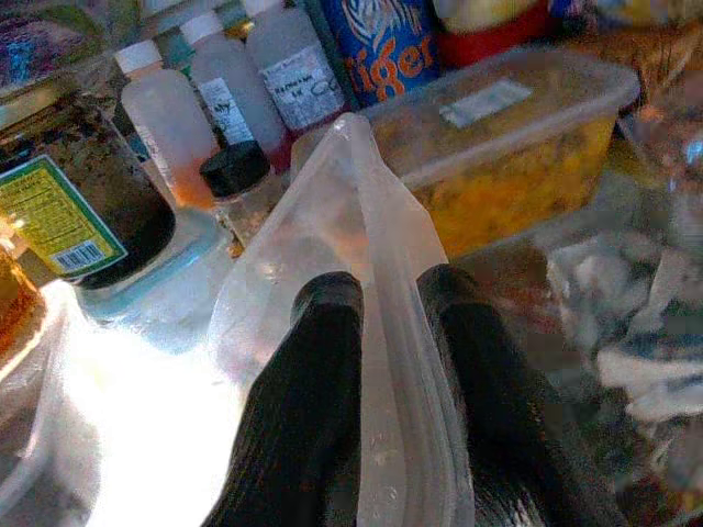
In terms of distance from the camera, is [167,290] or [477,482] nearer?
[477,482]

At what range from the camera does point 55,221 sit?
7.60 inches

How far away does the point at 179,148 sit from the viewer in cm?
27.8

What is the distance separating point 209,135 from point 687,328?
30.6 cm

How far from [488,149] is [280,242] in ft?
0.343

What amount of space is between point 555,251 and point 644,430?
4.36 inches

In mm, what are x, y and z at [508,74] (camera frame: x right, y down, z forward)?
(92, -107, 257)

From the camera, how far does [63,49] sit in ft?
0.714

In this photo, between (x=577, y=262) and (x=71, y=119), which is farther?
(x=577, y=262)

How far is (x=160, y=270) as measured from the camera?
222 mm

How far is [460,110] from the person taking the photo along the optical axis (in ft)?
0.799

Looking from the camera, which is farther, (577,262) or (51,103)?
(577,262)

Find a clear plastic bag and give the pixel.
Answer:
(341, 219)

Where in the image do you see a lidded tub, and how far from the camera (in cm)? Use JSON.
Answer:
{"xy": [516, 132], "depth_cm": 20.2}

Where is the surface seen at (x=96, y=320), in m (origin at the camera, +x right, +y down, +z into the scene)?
(-0.127, 0.031, 0.219)

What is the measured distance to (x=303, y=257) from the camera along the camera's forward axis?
0.638 feet

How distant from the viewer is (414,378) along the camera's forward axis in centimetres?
7.4

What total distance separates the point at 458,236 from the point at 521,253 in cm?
7.0

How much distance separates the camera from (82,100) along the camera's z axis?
196mm
